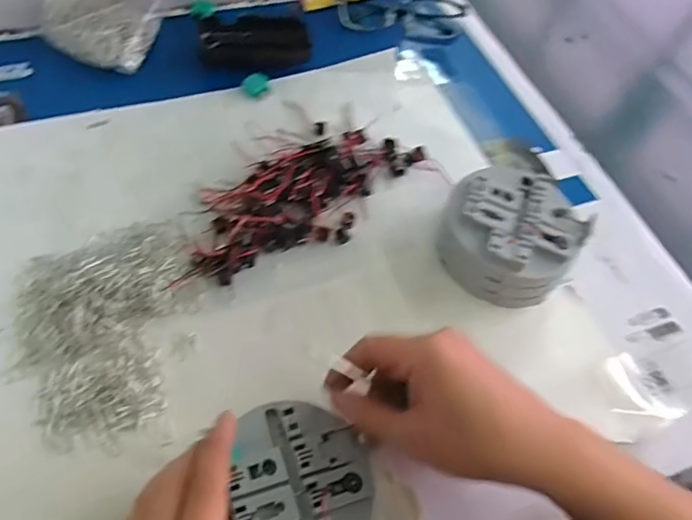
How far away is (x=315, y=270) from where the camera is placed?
430 mm

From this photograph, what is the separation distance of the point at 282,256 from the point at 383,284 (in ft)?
0.278

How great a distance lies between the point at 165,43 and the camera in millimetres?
528

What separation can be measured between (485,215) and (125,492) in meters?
0.315

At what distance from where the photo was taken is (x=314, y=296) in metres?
0.415

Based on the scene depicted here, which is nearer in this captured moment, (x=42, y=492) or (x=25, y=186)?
(x=42, y=492)

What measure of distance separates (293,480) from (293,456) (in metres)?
0.014

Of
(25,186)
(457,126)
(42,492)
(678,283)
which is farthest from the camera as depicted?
(457,126)

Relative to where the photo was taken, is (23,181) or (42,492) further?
(23,181)

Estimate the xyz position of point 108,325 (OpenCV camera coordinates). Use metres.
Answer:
(-0.169, 0.047, 0.368)

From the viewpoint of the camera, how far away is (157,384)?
355 mm

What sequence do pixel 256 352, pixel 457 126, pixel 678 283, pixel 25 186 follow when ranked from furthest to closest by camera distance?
pixel 457 126 > pixel 678 283 > pixel 25 186 > pixel 256 352

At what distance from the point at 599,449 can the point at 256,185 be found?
296mm

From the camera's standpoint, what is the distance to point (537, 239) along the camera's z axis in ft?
1.343

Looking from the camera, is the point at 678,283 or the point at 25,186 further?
the point at 678,283

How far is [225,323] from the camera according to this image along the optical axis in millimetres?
390

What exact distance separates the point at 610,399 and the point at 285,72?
397 millimetres

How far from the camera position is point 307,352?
388 mm

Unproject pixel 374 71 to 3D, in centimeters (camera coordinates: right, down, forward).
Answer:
(2.6, -18.5, 54.4)

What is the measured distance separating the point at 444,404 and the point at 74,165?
362mm

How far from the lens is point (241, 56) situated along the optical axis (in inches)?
20.81

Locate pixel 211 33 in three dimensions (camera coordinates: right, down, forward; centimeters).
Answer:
(-13.4, -22.5, 53.4)

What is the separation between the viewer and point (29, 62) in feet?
1.649
